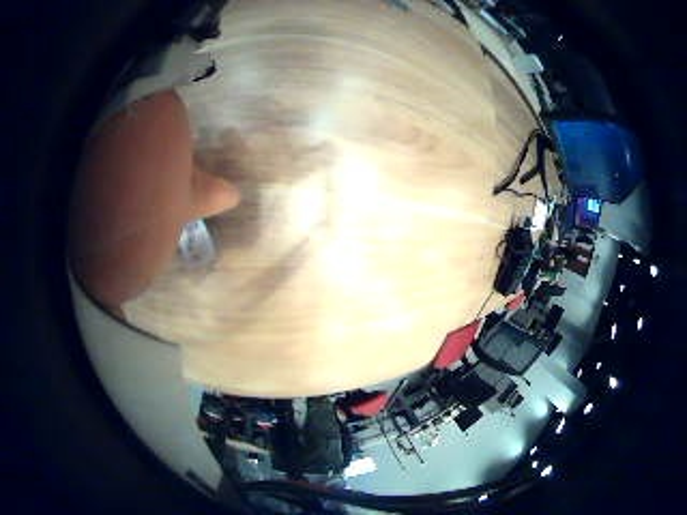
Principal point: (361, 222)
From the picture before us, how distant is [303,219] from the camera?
12.9 centimetres

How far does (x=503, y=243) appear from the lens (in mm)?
323

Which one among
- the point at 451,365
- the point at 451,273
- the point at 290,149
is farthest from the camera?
the point at 451,365

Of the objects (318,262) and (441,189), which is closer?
(318,262)

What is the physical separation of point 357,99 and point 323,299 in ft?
0.62

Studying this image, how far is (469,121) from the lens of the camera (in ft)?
0.50

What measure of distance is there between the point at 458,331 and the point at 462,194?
40.57 inches

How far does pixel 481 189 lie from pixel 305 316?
0.28 metres

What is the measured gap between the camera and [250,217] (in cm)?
11.4

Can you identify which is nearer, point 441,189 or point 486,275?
point 441,189

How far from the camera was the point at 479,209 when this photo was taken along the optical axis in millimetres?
195

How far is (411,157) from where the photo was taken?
14.3cm

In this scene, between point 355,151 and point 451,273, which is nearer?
point 355,151

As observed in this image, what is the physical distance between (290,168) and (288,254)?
72 mm

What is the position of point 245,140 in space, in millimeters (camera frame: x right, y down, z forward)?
(-90, -73, 97)

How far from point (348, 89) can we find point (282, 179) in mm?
98

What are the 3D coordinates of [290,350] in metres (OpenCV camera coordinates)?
(-0.085, 0.143, 0.159)

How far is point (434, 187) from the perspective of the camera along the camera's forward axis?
0.16 m

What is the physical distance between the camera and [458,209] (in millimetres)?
180

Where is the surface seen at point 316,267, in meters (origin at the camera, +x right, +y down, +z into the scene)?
(-0.040, 0.031, 0.143)

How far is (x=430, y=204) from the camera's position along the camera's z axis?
164mm

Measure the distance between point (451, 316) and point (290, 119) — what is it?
13.94 inches

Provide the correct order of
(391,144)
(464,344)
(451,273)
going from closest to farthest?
(391,144)
(451,273)
(464,344)
